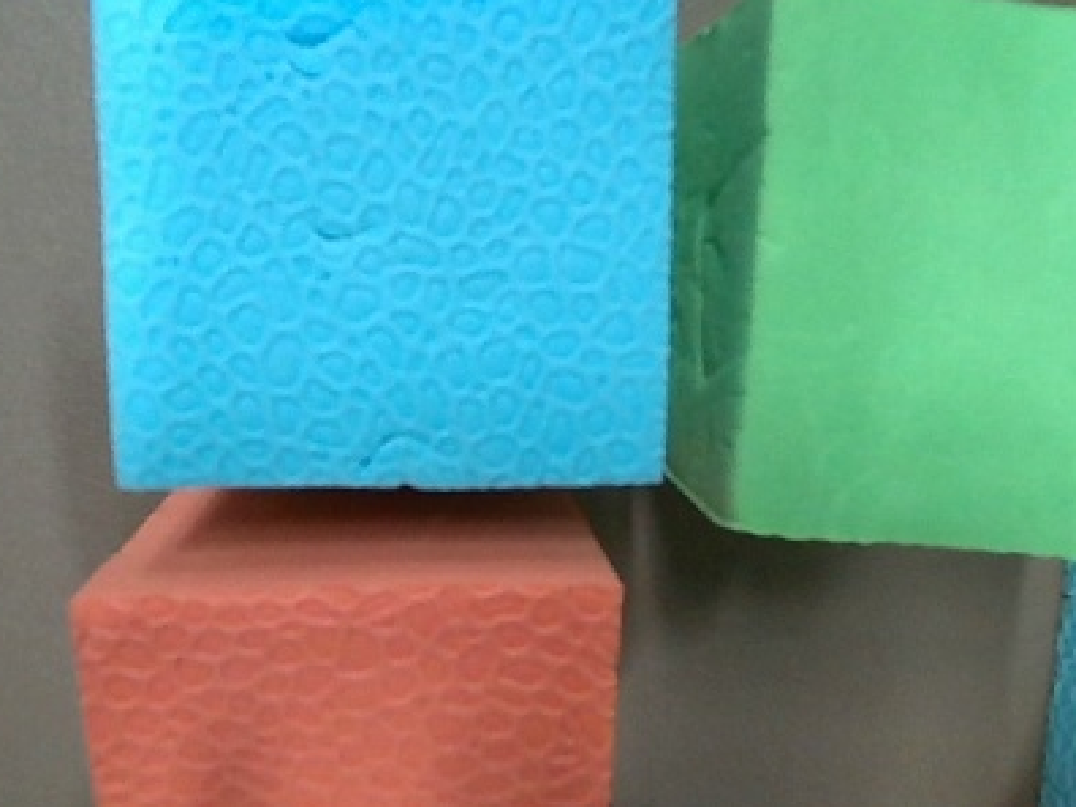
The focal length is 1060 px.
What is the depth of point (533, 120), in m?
0.108
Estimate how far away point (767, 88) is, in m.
0.109
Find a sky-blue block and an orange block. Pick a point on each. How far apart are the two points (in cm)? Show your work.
Sky-blue block: at (387, 131), depth: about 10.8 cm
Orange block: at (349, 694), depth: about 11.1 cm
Offset in the image plane: about 5.9 cm
Depth offset = 11.1 - 10.8 = 0.3 cm
Total distance = sqrt(offset in the image plane^2 + depth offset^2) = sqrt(5.9^2 + 0.3^2) = 5.9 cm
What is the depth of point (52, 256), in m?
0.169
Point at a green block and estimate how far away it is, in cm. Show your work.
Position in the image: (984, 245)
Opposite edges: (955, 545), (1003, 1)
Span in pixels = sqrt((1003 - 955)^2 + (545 - 1)^2) = 546 px
Physical span: about 5.9 cm
Distance from the camera = focal length * physical span / span in pixels = 1060 * 5.9 / 546 = 11.5 cm
